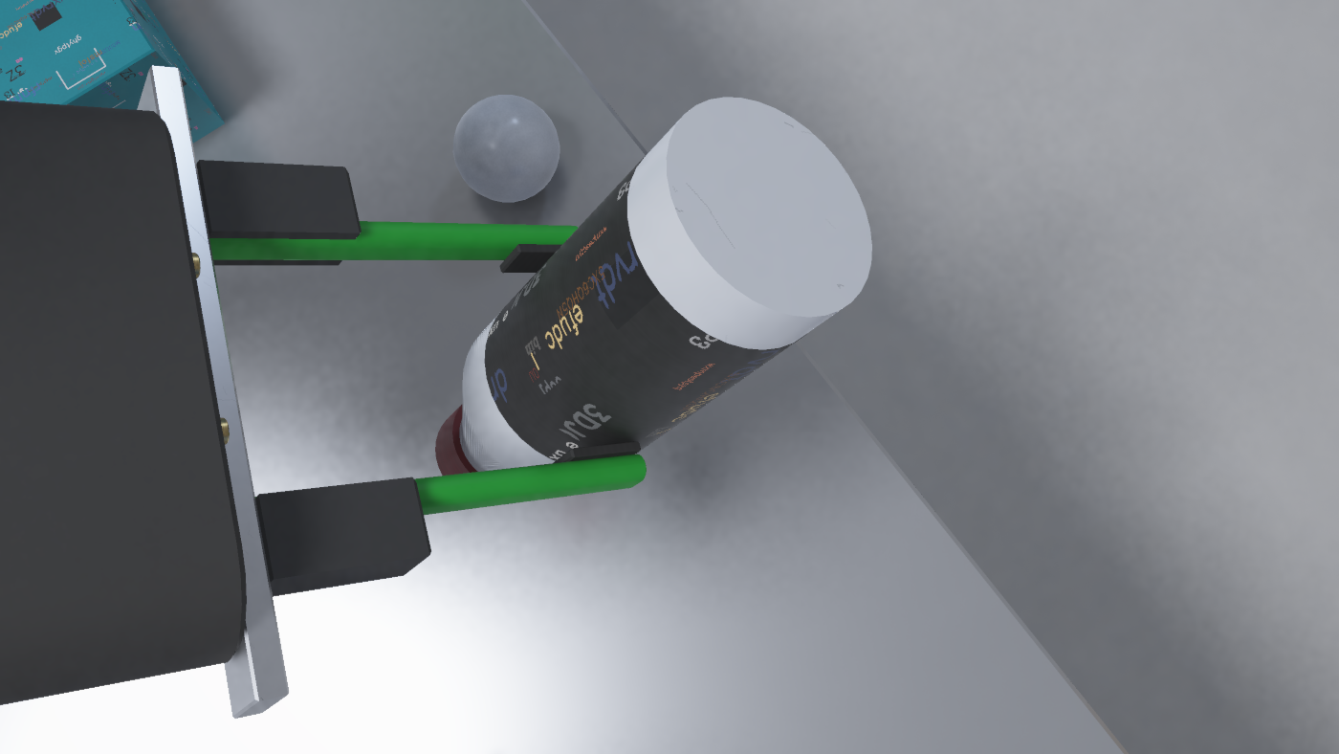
The camera sees the ball at (x=506, y=148) at a depth of 0.459m.
The camera's distance to the bottle at (x=666, y=292) comes out to 0.226m.
For the spot at pixel (x=1135, y=448) versus the spot at pixel (x=327, y=271), the deeper object is the spot at pixel (x=1135, y=448).
The z-distance from the camera to the spot at pixel (x=694, y=419) is 0.480m.
The estimated distance from the bottle at (x=666, y=292) to the spot at pixel (x=268, y=144) is 0.336m.
From where the picture was taken, the spot at pixel (x=711, y=597) is about 0.467m away.
Measured from the camera, the spot at pixel (x=268, y=144) is 0.504m away.
